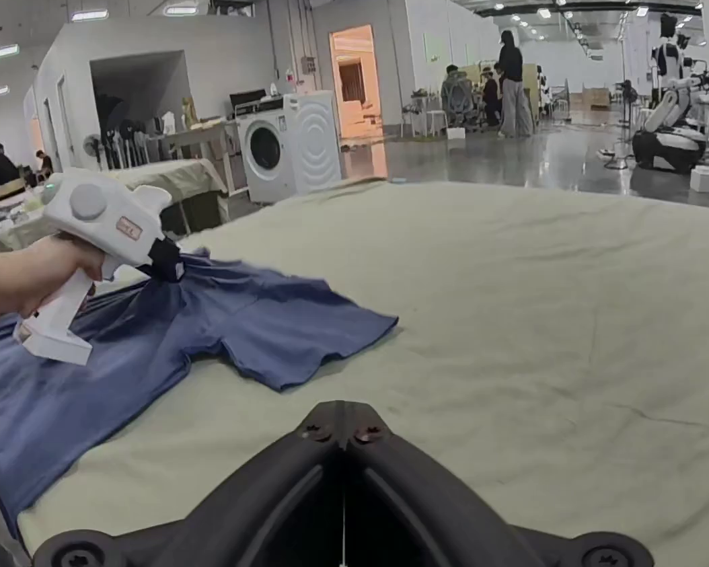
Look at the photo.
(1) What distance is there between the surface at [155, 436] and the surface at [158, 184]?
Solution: roughly 145.0 cm
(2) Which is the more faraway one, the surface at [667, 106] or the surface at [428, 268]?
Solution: I'd go with the surface at [667, 106].
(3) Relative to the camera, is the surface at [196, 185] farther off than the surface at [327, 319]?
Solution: Yes
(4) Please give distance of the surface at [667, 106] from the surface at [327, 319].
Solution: That's roughly 413.4 cm.
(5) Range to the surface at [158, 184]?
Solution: I'd estimate 147.3 cm.
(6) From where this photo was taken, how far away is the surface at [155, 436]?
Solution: Somewhere near 31.2 cm.
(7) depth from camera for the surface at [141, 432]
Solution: 31.7 cm or so.
